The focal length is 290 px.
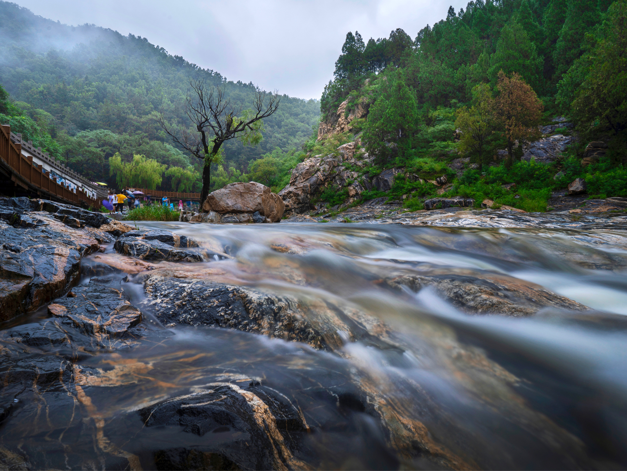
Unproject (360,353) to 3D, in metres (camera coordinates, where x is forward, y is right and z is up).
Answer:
(2.37, 0.39, -0.97)

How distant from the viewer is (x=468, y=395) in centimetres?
200

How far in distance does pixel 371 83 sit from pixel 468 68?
16267 mm

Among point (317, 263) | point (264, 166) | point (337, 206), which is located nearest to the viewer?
point (317, 263)

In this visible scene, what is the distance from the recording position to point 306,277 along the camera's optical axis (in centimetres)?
410

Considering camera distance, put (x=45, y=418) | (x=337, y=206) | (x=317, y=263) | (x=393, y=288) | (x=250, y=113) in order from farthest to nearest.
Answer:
1. (x=337, y=206)
2. (x=250, y=113)
3. (x=317, y=263)
4. (x=393, y=288)
5. (x=45, y=418)

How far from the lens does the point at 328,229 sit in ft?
28.2

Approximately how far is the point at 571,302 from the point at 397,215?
13.9 meters

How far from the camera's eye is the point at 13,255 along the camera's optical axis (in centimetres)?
292

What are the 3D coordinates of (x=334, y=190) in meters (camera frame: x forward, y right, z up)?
(26.67, 2.00, 4.07)

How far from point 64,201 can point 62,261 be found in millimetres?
13458

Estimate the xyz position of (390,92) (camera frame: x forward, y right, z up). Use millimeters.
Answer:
(27335, 7309, 13543)

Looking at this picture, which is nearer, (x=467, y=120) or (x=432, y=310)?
(x=432, y=310)

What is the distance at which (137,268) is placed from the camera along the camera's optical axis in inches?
143

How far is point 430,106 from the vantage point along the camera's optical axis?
32.7 metres

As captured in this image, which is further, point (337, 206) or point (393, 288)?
point (337, 206)

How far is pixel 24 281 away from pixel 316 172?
26.8 meters

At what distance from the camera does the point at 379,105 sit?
25842 mm

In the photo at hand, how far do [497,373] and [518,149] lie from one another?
74.2 ft

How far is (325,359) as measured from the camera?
7.45 feet

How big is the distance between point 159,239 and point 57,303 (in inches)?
88.5

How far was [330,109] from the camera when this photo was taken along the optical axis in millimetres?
48289

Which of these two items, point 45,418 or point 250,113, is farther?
point 250,113
